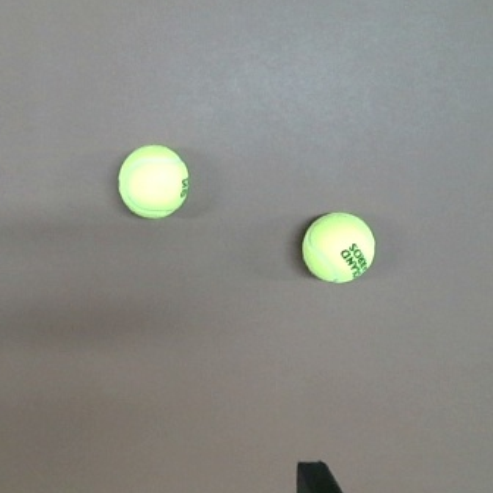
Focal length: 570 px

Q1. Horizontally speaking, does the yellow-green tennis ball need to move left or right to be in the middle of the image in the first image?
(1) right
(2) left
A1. (1)

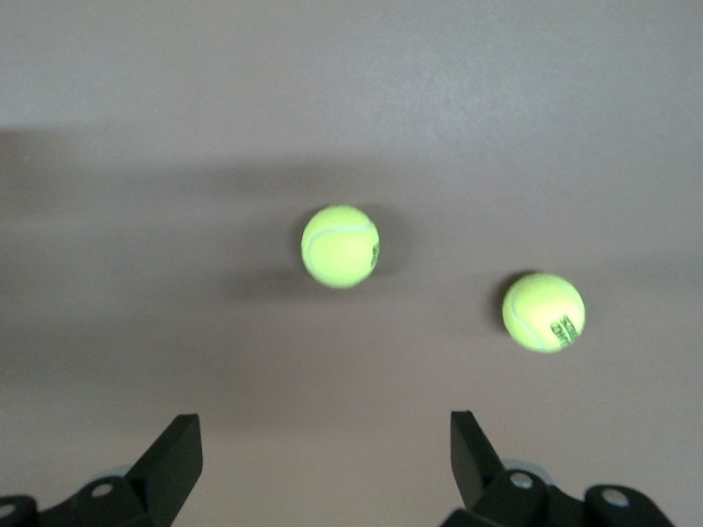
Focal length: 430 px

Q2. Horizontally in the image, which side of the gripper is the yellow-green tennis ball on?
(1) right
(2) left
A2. (1)

